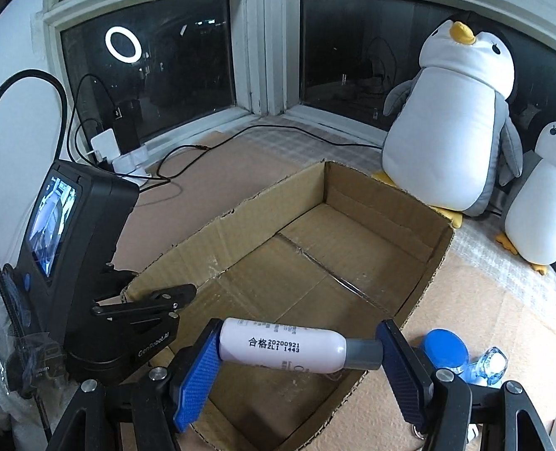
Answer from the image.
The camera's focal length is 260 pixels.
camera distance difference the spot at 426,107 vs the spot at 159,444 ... 9 inches
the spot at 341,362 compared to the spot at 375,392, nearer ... The spot at 341,362
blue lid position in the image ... 443,347
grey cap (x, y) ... 364,354
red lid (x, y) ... Not in the image
